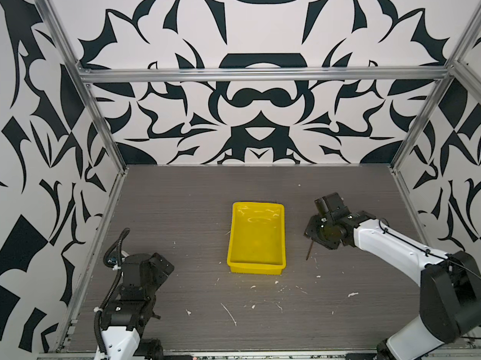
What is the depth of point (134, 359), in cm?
63.2
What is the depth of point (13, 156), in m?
0.712
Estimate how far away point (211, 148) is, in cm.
121.3
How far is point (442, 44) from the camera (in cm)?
90.1
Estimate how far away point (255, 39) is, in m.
0.885
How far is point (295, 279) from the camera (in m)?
0.926
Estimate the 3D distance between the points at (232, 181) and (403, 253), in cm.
80.3
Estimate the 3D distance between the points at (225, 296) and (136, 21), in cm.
85.6
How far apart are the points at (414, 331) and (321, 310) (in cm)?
31.6
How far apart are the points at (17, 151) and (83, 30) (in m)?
0.421
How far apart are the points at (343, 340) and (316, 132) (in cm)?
75.2
